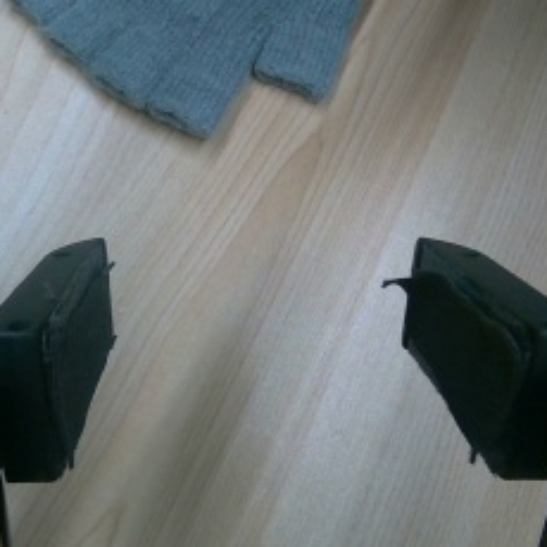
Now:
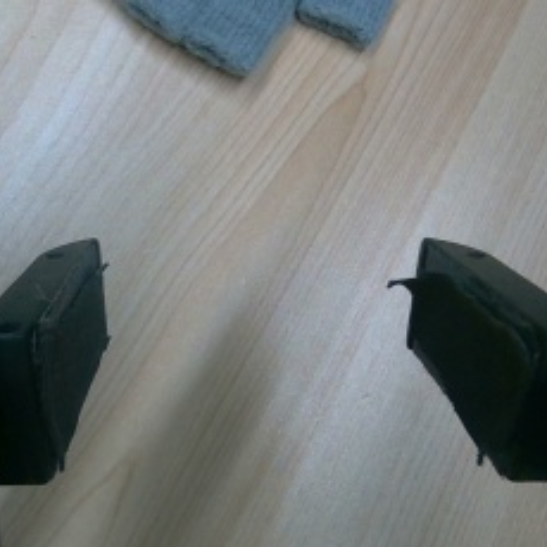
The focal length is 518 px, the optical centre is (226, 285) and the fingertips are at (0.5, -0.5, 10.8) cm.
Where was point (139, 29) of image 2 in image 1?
[105, 98]
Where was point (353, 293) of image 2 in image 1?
[318, 337]
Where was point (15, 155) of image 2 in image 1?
out of view
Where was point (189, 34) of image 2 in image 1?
[151, 102]
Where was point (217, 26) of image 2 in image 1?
[177, 92]
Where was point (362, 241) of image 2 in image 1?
[325, 285]
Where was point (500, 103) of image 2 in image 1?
[450, 144]
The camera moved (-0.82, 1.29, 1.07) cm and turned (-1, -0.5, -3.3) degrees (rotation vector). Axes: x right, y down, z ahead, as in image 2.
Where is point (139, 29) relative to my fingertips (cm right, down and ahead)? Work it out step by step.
In image 1: (105, 98)
Lens distortion: small
Without the rotation = (105, 98) rotated by (1, 0.5, 3.3) degrees = (120, 82)
Disparity in y = 82 - 29 = 53 px
Pixels from centre = 82 - 285 = -203 px
Depth = (focal length * move down - pixels from centre * move ahead) / disparity = (518 * 1.29 - (-203) * 1.07) / 53 = (668.22 - (-217.21)) / 53 = 885.43 / 53 = 16.7 cm
Right of the camera = (x - centre x) * depth / focal length = (139 - 226) * 16.7 / 518 = -2.8 cm
Down from the camera = (y - centre y) * depth / focal length = (29 - 285) * 16.7 / 518 = -8.3 cm
From the fingertips = (right, down, depth) - fingertips = (-2.8, -8.3, 16.7) - (0.5, -0.5, 10.8) = (-3.3, -7.8, 5.9) cm
Would closing now pinch that exact spot? no
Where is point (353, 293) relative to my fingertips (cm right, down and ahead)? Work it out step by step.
In image 1: (318, 337)
Lens distortion: small
Without the rotation = (318, 337) rotated by (1, 0.5, 3.3) degrees = (320, 333)
Disparity in y = 333 - 293 = 40 px
Pixels from centre = 333 - 285 = 48 px
Depth = (focal length * move down - pixels from centre * move ahead) / disparity = (518 * 1.29 - 48 * 1.07) / 40 = (668.22 - 51.36) / 40 = 616.86 / 40 = 15.4 cm
Right of the camera = (x - centre x) * depth / focal length = (353 - 226) * 15.4 / 518 = 3.8 cm
Down from the camera = (y - centre y) * depth / focal length = (293 - 285) * 15.4 / 518 = 0.2 cm
From the fingertips = (right, down, depth) - fingertips = (3.8, 0.2, 15.4) - (0.5, -0.5, 10.8) = (3.3, 0.7, 4.6) cm
Would closing now pinch that exact spot? no
